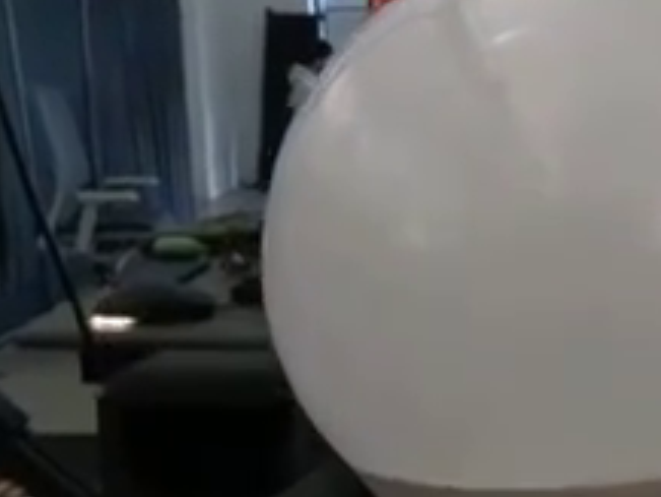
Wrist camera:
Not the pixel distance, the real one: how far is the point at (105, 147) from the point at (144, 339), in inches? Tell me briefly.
164.1 inches
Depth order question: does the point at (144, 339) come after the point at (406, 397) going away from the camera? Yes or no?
Yes
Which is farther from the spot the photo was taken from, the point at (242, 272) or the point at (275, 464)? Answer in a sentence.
The more distant is the point at (242, 272).
